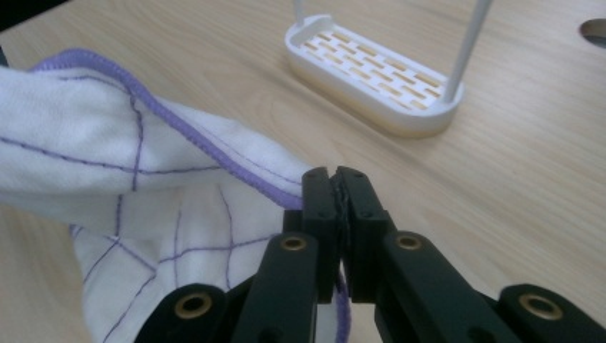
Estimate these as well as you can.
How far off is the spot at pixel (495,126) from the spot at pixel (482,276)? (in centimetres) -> 12.0 centimetres
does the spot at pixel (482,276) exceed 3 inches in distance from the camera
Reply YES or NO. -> YES
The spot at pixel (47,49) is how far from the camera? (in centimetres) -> 36.3 centimetres
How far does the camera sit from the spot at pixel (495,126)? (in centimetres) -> 23.8 centimetres
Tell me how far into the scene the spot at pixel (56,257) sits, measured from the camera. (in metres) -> 0.215 metres
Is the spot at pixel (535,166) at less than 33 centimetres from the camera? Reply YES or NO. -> YES
